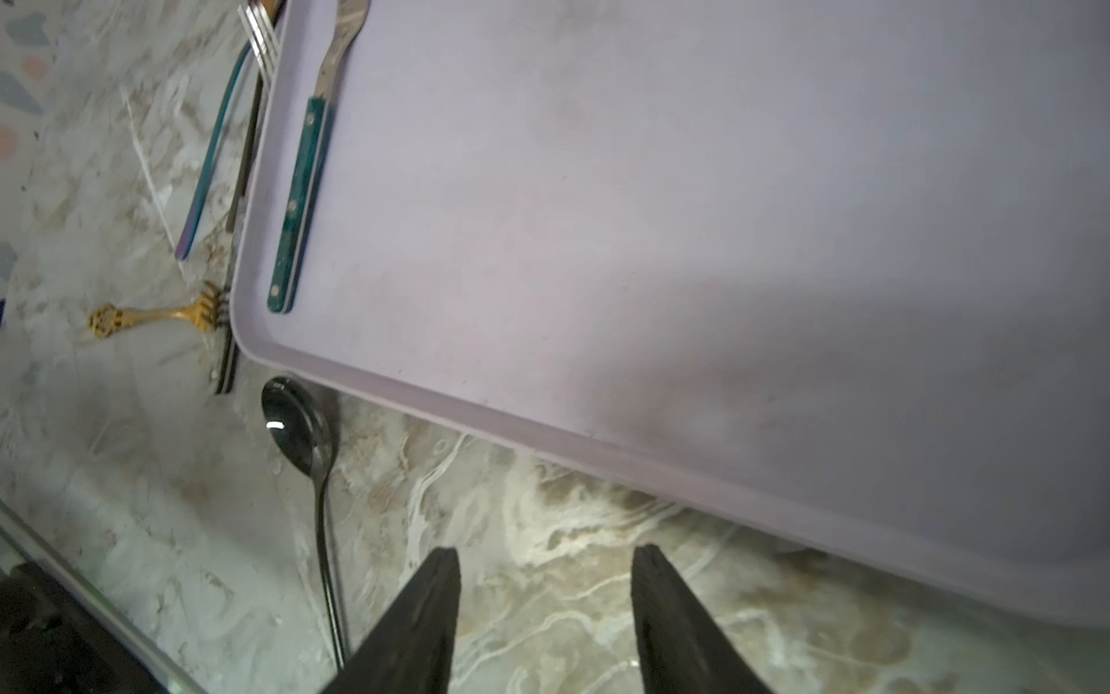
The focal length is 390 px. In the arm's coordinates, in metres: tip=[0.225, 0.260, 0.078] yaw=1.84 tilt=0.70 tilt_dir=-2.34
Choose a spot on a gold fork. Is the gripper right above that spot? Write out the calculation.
Gold fork: pixel (206, 312)
Where the gripper would land: (612, 504)
Gap right in the picture ≈ -0.264 m
Gap up in the picture ≈ 0.089 m
Picture right, in the arm's axes = (cos(yaw), sin(yaw)) = (cos(1.84), sin(1.84)) = (-0.266, 0.964)
Picture up, in the arm's axes = (-sin(yaw), cos(yaw)) = (-0.964, -0.266)
Move = gap right · picture right + gap up · picture up = -0.264 · (-0.266, 0.964) + 0.089 · (-0.964, -0.266) = (-0.016, -0.278) m
New position = tip + move = (0.225, 0.260) + (-0.016, -0.278) = (0.209, -0.018) m
Length of the move = √((-0.016)² + (-0.278)²) = 0.278 m
Lined up (within 0.02 m)? 0.278 ≥ 0.02, so no
